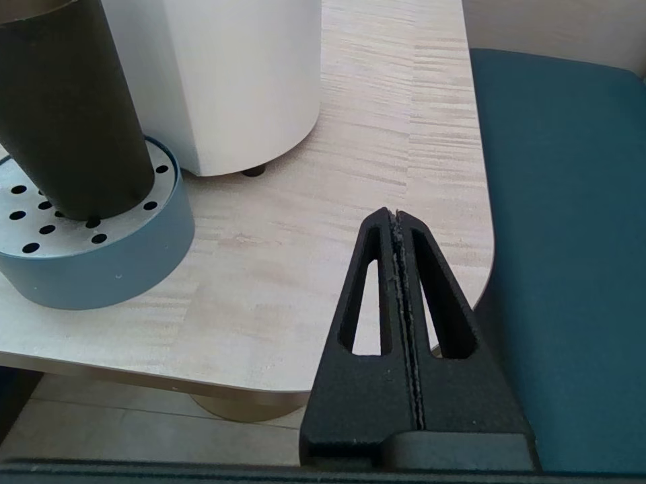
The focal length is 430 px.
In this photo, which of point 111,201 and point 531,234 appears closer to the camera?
point 111,201

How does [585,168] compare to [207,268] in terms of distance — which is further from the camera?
[585,168]

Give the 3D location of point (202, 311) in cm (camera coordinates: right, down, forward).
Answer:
(-7.4, 4.3, 27.4)

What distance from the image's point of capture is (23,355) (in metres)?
0.254

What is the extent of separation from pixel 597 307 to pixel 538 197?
0.776 feet

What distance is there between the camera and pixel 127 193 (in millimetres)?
259

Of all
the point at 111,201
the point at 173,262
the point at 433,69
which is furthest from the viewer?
the point at 433,69

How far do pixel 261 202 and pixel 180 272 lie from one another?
83mm

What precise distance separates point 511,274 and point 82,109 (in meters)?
0.616

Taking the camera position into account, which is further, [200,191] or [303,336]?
[200,191]

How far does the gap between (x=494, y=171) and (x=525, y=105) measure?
266 mm

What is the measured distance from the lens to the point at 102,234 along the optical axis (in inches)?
9.95

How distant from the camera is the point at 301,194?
348 millimetres

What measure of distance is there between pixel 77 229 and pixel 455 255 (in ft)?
0.787

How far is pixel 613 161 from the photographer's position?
82.9cm

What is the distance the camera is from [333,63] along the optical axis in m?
0.496

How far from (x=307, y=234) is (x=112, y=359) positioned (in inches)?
5.69

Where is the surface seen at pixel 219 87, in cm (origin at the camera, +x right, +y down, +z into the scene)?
(-6.7, -10.1, 28.9)

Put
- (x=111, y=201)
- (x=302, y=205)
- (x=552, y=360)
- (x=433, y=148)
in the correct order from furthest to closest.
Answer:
(x=552, y=360), (x=433, y=148), (x=302, y=205), (x=111, y=201)

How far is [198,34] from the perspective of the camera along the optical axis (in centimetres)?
26.2

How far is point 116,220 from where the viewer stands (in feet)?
0.853

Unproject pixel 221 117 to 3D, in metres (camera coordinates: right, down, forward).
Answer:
(-0.069, -0.085, 0.305)

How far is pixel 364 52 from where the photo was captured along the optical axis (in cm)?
51.6
